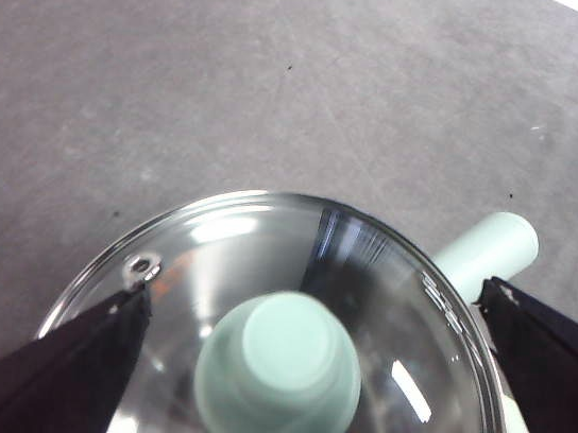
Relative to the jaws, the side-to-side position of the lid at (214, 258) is 42 mm to the left.
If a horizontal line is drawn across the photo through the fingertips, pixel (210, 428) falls below it.
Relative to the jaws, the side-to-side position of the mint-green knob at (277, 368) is 13 mm to the left.
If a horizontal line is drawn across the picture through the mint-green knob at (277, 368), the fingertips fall above it.
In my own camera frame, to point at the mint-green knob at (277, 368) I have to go down.
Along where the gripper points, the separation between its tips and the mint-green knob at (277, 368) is 8 mm.
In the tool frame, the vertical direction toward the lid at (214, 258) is down.
